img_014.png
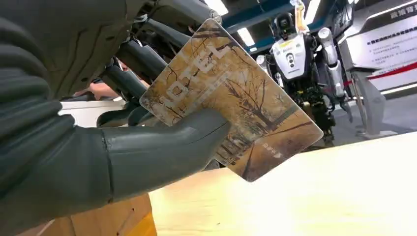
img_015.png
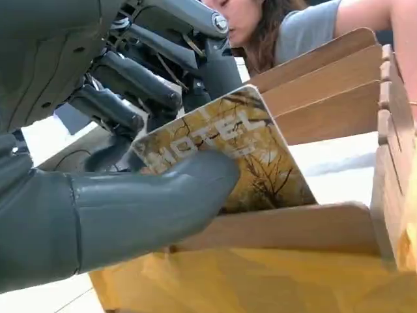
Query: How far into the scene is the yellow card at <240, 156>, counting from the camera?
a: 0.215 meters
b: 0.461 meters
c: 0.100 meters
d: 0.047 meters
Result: c
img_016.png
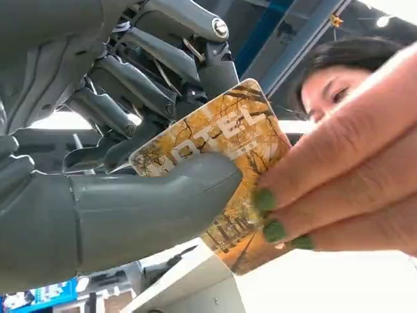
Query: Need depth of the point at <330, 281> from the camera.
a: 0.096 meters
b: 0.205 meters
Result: b
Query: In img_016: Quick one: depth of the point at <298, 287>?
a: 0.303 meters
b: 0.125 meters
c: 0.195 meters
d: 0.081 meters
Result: c
